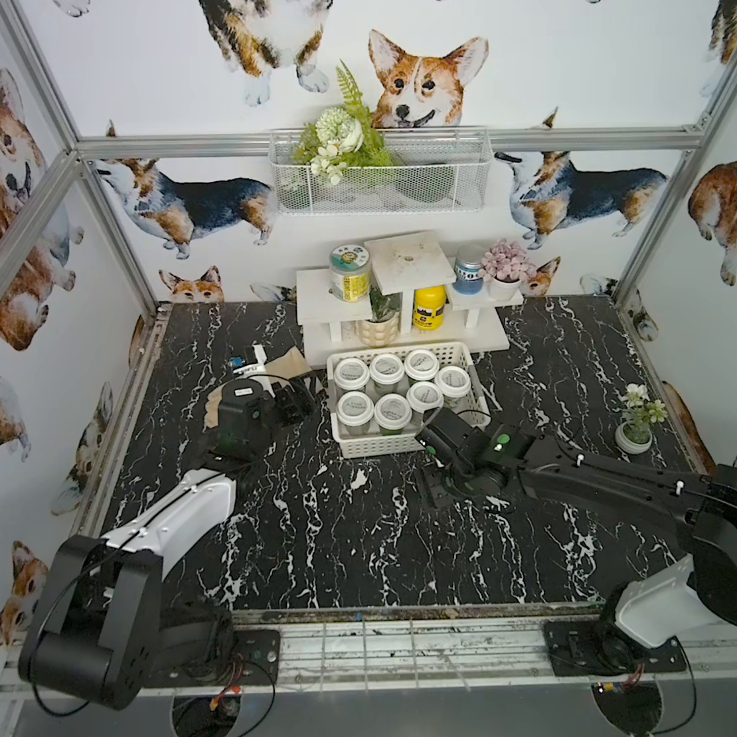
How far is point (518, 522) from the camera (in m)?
0.89
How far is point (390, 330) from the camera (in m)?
1.10
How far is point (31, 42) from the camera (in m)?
0.80
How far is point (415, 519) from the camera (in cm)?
89.2
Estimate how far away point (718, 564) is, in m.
0.42
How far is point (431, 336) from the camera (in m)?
1.15
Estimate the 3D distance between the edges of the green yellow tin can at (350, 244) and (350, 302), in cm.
11.6
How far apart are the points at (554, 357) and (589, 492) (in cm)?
64.2
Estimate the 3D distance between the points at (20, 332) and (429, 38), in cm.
82.2
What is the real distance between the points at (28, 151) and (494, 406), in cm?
97.5
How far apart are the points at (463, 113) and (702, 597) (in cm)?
82.6
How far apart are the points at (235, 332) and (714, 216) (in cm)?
103.5
